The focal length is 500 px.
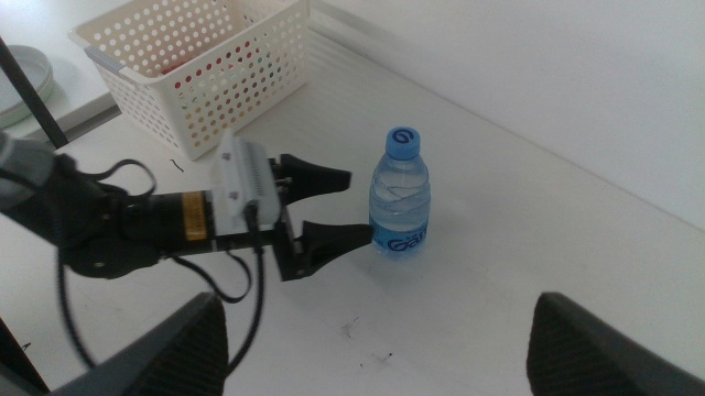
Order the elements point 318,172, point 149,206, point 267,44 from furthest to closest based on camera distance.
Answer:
point 267,44 > point 318,172 > point 149,206

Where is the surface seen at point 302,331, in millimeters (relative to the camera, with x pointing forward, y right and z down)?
(501, -43, 132)

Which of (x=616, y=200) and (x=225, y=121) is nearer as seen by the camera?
(x=616, y=200)

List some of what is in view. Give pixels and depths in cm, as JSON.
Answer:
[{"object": "thin black pole", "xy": [26, 89], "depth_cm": 62.3}, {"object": "dustbin", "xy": [198, 66], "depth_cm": 58.2}]

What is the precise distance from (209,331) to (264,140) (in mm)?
603

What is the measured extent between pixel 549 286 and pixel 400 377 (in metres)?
0.191

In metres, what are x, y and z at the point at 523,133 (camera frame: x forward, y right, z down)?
(0.681, 0.244, -0.092)

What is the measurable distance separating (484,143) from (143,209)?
17.99 inches

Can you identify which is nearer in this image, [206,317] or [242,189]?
[206,317]

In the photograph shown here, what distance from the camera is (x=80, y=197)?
351 millimetres

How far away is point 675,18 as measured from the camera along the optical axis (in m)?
0.471

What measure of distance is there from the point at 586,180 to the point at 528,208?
94 millimetres

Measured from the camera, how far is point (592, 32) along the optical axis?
0.536 metres

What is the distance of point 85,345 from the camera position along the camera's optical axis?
498 millimetres

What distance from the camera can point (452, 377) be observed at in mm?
468

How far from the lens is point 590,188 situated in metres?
0.620

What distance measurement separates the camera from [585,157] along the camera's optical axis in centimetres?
63.4

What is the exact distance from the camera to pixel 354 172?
648 mm
